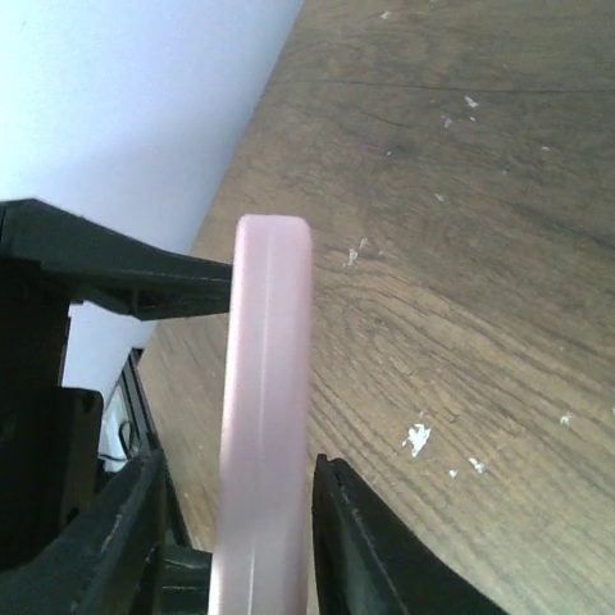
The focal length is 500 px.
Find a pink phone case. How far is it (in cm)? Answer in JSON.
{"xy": [260, 550], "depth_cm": 6.9}
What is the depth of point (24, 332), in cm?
15.1
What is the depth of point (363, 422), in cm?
35.2
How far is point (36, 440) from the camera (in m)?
0.160
